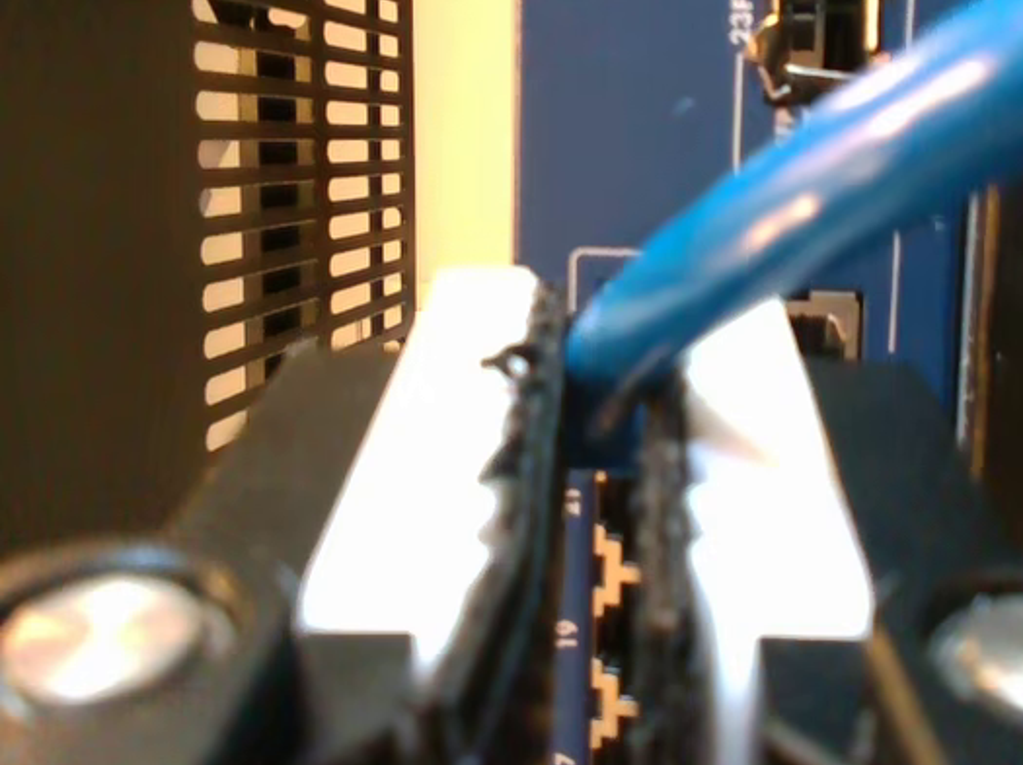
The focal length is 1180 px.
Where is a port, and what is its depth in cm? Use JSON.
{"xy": [821, 30], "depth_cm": 11.0}
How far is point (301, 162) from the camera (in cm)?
41.2
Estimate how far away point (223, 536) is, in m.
0.07
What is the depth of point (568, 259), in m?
0.12
